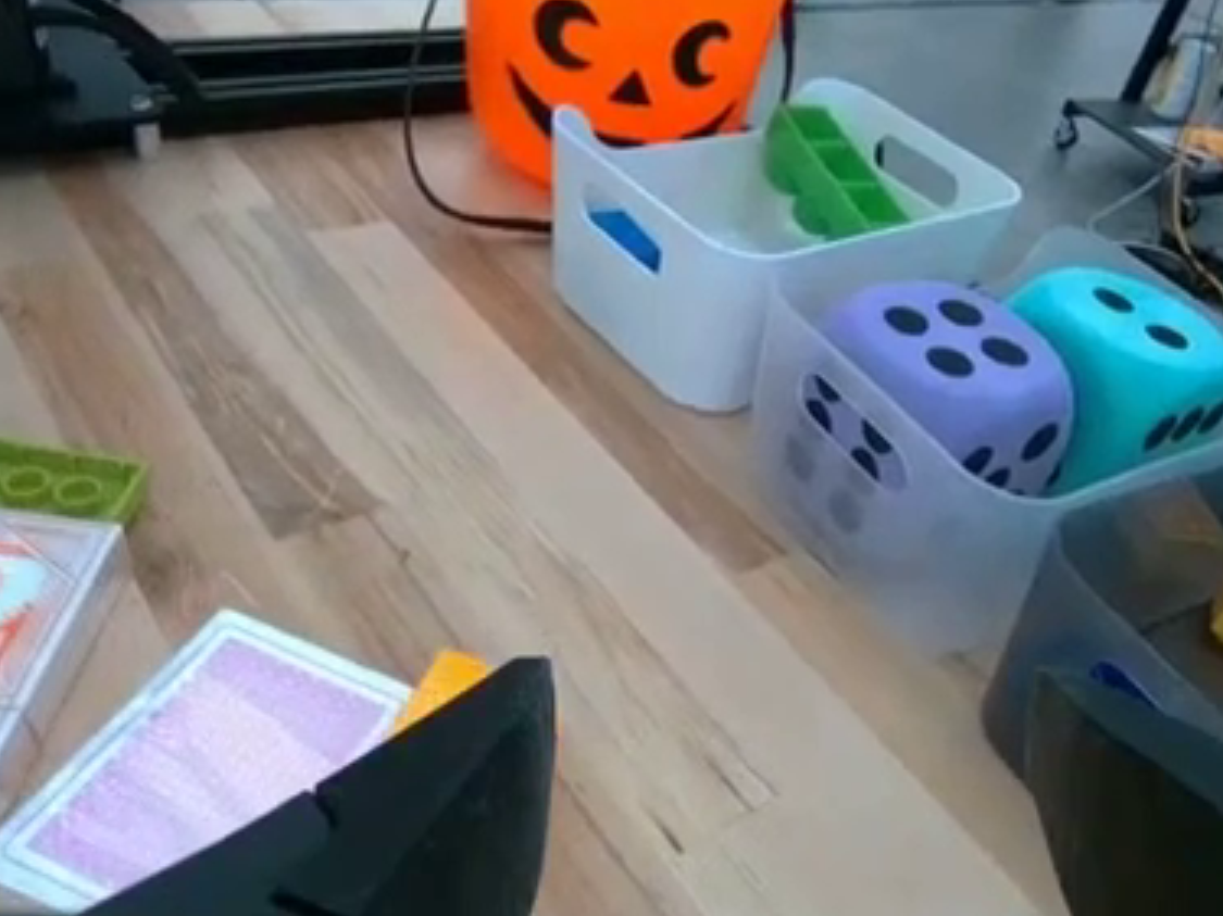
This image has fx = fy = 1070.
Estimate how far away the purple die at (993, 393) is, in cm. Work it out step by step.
Actual size ~ 9.1 cm
Endpoints: (878, 286), (1062, 457)
Apparent size = sqrt((1062 - 878)**2 + (457 - 286)**2) = 251 px
Depth = focal length * actual size / apparent size = 1070 * 9.1 / 251 = 38.8 cm
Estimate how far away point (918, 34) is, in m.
3.873
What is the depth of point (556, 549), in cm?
37.7
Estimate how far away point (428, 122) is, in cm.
60.9
